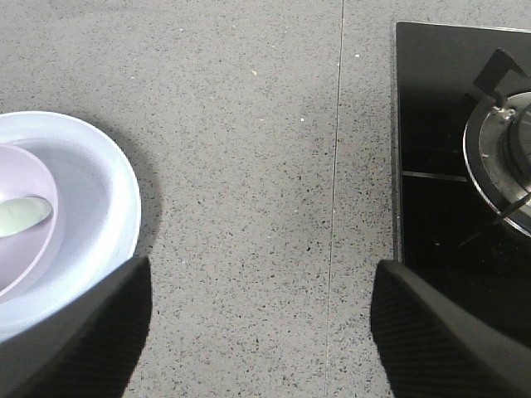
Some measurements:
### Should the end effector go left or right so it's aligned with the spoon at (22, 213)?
left

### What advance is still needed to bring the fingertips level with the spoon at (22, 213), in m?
around 0.209 m

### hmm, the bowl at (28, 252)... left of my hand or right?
left

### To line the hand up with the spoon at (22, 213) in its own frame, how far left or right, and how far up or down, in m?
left: 0.197 m, then down: 0.071 m

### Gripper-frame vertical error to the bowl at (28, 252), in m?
down: 0.104 m

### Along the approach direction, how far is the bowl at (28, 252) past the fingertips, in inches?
around 8.0 in

